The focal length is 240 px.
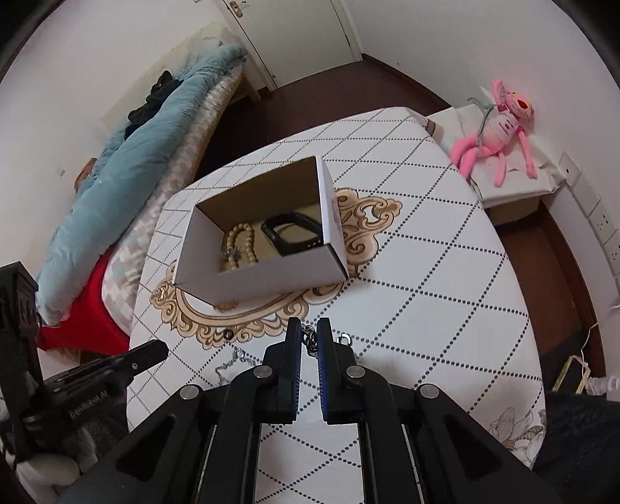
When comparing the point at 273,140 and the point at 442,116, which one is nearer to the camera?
the point at 442,116

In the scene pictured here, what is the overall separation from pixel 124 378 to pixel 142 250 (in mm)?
428

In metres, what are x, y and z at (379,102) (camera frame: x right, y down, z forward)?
(0.423, -0.957, 1.137)

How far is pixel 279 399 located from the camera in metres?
0.06

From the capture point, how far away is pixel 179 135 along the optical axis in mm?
620

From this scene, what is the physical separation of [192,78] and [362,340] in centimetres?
142.7

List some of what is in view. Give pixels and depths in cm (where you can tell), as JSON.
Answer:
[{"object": "heavy silver chain", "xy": [310, 343]}, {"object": "beaded bracelet", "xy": [240, 244]}, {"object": "open white cardboard box", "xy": [267, 271], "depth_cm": 21.3}, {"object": "small dark ring", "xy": [228, 333]}, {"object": "black band", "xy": [295, 233]}, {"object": "pink plush toy", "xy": [499, 128]}]

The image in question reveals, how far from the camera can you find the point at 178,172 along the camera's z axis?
60.3 cm

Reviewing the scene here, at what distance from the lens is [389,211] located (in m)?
0.26

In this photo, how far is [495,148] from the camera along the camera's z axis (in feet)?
1.61

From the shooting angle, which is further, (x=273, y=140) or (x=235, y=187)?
(x=273, y=140)

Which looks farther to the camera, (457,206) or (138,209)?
(138,209)

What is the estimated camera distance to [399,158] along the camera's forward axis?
288mm

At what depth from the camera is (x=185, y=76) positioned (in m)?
1.12

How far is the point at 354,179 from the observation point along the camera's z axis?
0.30 m

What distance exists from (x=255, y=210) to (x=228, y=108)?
2258mm

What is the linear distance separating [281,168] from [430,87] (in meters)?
1.25

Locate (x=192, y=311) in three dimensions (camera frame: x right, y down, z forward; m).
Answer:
(-0.161, 0.067, 0.300)
